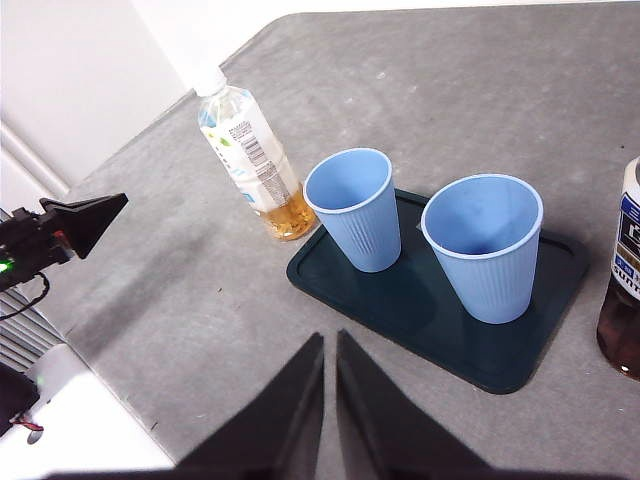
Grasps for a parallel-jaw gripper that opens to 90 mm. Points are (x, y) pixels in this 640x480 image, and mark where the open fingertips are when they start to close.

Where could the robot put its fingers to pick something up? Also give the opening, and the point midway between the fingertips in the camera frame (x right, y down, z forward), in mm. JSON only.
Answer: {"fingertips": [[311, 225], [404, 201]], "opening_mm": 90, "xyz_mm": [26, -23, 417]}

